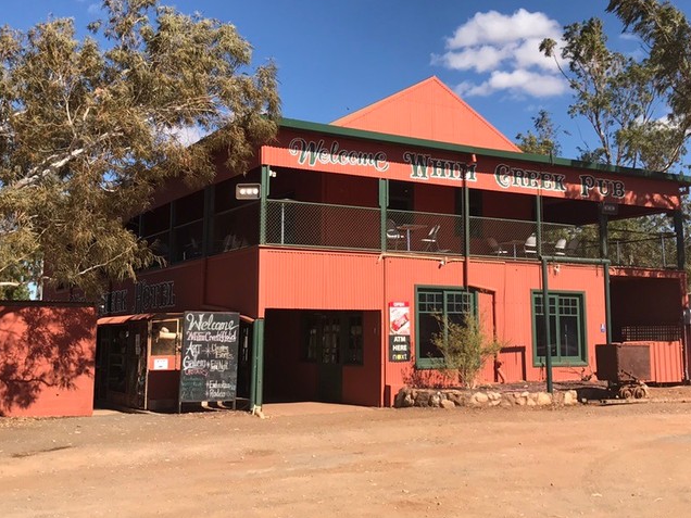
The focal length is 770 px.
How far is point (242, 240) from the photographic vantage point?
742 inches

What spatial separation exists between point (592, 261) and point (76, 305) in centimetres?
1357

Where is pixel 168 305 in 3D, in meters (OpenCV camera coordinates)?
(-4.89, 1.28, 21.55)

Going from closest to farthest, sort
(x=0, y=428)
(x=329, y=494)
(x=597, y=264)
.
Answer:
(x=329, y=494), (x=0, y=428), (x=597, y=264)

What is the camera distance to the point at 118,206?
1658 cm

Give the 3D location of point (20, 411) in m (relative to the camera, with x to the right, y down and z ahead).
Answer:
(-6.71, 3.12, 16.23)

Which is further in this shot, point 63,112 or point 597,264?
point 597,264

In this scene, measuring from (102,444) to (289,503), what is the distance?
5.48m

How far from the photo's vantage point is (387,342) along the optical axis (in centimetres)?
1786

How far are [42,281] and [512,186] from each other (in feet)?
39.5

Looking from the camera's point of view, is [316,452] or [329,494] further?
[316,452]

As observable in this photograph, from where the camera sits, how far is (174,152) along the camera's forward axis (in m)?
16.1

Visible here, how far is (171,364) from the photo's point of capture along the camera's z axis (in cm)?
1727

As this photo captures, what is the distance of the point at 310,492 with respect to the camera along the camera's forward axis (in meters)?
8.55

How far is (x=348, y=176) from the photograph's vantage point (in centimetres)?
2071

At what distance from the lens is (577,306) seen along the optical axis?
2107 centimetres

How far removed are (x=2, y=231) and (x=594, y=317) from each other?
15062 mm

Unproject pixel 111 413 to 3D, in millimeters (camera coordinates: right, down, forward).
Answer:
(-5141, 3377, 17239)

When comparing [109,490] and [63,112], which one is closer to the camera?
[109,490]

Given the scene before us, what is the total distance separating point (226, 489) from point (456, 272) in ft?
37.4

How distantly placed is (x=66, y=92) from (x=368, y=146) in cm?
699

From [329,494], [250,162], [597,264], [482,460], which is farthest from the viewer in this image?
[597,264]

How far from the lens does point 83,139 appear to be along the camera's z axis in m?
15.4
